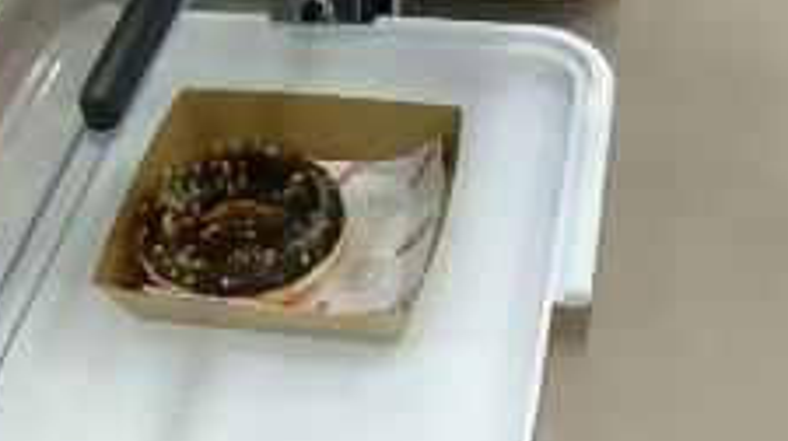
| the chocolate donut near (243,222) measured width | 0.091 meters |
| the chocolate donut near (243,222) camera range | 0.560 meters |
